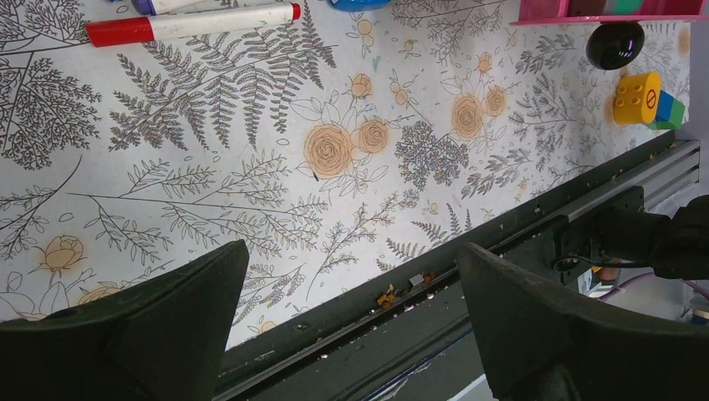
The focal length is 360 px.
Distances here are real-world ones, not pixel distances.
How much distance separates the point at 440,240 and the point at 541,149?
0.557 feet

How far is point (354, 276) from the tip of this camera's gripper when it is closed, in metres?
0.151

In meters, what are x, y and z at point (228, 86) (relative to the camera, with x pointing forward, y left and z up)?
(0.231, 0.082, 0.076)

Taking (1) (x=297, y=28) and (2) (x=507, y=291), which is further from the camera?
(1) (x=297, y=28)

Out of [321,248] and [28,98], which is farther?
[321,248]

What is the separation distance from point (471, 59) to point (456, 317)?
0.816ft

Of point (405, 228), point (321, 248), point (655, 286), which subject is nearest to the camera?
point (321, 248)

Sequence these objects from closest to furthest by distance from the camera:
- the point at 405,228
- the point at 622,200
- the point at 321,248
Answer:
the point at 321,248 → the point at 405,228 → the point at 622,200

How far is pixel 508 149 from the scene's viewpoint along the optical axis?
371 mm

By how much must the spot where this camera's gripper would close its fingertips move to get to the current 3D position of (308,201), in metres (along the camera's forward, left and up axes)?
(0.118, 0.033, 0.021)

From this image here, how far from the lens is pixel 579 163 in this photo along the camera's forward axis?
1.436 feet

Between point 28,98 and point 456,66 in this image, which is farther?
point 456,66

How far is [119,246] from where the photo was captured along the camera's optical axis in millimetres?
211

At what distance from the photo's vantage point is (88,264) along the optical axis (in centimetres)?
20.5

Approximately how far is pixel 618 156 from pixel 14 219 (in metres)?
0.640

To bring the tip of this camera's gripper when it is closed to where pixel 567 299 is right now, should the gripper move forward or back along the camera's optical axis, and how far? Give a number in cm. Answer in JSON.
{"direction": "back", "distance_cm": 6.3}

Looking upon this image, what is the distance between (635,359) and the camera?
0.179 feet

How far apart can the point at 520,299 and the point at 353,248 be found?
0.668 ft

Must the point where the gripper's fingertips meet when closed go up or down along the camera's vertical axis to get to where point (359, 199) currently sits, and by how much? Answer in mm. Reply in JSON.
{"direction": "up", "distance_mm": 23}

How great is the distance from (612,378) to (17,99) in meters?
0.262

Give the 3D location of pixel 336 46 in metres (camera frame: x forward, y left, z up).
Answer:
(0.264, 0.015, 0.117)

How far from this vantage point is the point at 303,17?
249mm

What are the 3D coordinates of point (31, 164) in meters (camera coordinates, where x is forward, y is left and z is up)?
(0.187, 0.171, 0.021)

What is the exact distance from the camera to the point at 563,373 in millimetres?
74

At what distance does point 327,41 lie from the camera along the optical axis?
0.854ft

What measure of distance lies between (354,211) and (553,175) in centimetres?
26.5

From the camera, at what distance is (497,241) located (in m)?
0.405
